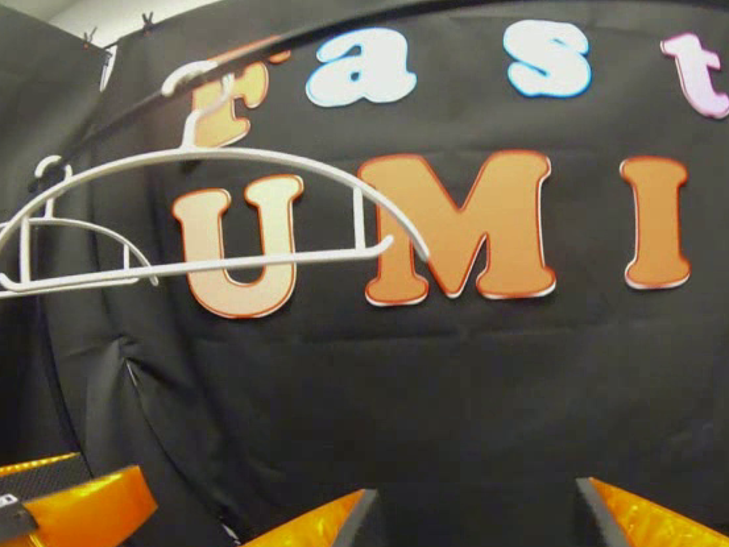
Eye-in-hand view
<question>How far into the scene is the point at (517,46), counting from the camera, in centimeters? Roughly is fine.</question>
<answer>79 centimeters</answer>
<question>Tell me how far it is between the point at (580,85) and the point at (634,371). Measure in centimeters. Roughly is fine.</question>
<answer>74 centimeters</answer>
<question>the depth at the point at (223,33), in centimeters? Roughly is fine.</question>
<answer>95 centimeters</answer>
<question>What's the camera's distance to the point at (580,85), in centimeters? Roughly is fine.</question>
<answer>76 centimeters</answer>
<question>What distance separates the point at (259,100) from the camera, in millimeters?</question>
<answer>914 millimeters</answer>
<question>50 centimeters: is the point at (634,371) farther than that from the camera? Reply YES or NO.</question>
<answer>YES</answer>
